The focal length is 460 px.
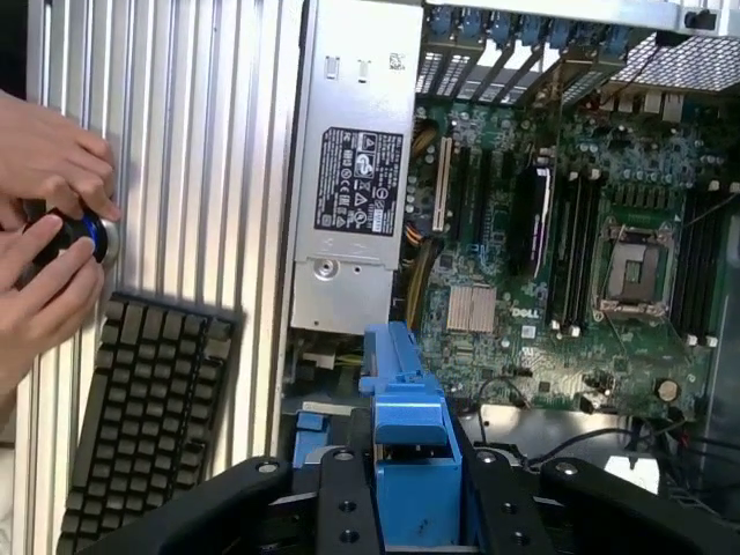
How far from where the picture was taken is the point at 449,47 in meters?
0.325

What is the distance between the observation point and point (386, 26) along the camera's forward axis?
280mm

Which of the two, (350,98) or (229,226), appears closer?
(350,98)

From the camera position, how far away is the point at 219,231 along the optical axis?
0.460 meters

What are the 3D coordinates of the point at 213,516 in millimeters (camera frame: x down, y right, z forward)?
(44, -29, 84)

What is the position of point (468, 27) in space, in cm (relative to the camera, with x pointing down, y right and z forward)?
(-17.5, 6.8, 30.8)

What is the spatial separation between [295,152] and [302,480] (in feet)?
0.720

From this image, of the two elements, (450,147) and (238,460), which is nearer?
(450,147)

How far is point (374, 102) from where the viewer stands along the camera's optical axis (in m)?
0.283

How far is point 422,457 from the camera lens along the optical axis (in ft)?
0.375

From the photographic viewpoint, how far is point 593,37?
31.1 cm

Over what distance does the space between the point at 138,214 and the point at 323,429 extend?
30.1 centimetres

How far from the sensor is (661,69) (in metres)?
0.359

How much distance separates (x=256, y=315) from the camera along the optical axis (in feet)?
1.525

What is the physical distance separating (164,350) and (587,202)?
42.6 cm

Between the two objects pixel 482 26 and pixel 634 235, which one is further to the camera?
pixel 634 235

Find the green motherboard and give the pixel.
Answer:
[554, 230]

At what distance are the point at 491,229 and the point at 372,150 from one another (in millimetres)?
195

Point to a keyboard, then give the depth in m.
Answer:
(152, 404), 0.433 m
